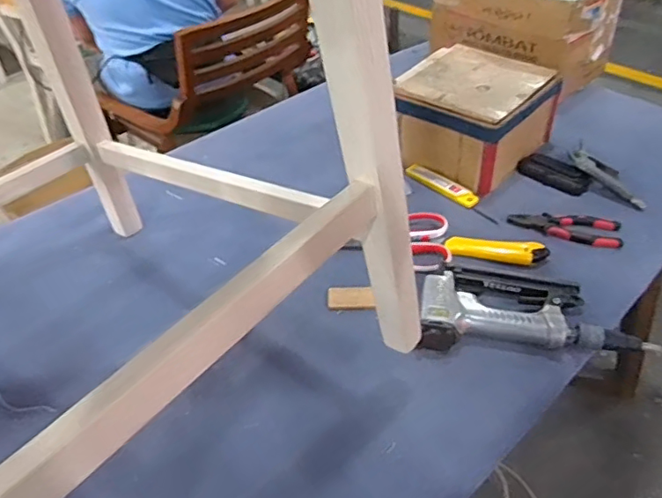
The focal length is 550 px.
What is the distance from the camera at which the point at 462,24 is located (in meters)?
1.082

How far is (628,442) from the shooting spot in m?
1.304

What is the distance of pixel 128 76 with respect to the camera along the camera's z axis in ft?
5.293

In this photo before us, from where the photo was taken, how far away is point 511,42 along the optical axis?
1.028 meters

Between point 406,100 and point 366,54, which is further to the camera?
point 406,100

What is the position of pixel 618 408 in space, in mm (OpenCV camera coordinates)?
(727, 403, 1370)

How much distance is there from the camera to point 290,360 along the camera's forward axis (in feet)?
2.115

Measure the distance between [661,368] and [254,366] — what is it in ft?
4.305

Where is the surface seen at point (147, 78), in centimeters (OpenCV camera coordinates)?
(-54.0, -50.4, 164.4)

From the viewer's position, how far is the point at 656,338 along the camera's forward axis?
5.004ft

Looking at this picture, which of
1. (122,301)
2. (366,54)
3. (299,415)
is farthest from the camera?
(122,301)

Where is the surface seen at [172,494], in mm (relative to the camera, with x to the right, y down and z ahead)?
(-152, 237, 536)

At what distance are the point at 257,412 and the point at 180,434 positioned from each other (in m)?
0.081

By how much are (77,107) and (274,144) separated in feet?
1.204

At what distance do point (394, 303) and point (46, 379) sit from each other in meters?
0.424

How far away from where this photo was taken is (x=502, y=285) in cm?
70.4

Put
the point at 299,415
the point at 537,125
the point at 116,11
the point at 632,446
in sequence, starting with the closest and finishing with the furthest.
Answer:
the point at 299,415, the point at 537,125, the point at 632,446, the point at 116,11

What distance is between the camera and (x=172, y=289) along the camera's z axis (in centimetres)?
75.3

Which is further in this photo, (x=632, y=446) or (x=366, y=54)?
(x=632, y=446)

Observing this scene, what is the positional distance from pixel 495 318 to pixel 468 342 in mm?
43

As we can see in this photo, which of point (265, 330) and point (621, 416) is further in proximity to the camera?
point (621, 416)

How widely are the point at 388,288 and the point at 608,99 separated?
2.605 ft

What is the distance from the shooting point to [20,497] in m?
0.284
